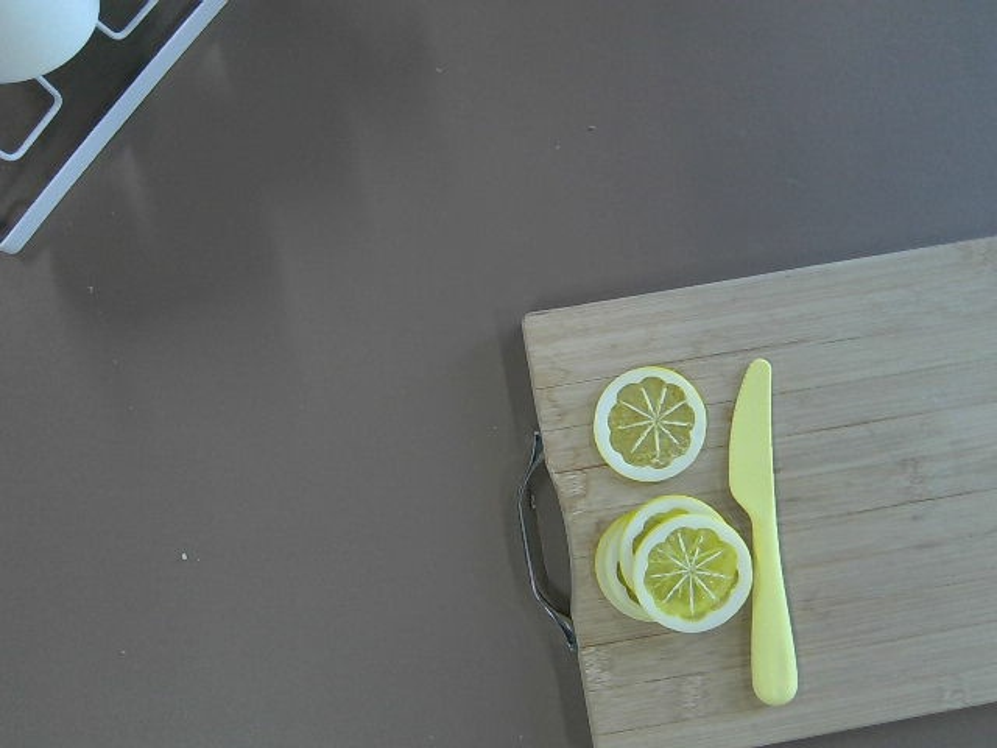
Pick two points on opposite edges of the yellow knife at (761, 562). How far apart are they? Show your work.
Physical size: about 16.5 cm
Edges: (745, 374), (774, 705)
Size in pixels = sqrt((774 - 745)^2 + (705 - 374)^2) = 332 px
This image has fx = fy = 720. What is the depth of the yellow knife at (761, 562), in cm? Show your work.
Depth = focal length * physical size / size in pixels = 720 * 16.5 / 332 = 35.8 cm
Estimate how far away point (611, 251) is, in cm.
39.7
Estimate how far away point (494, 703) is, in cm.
38.1
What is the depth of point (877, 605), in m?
0.369
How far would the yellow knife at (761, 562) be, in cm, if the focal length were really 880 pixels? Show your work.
Depth = focal length * physical size / size in pixels = 880 * 16.5 / 332 = 43.7 cm
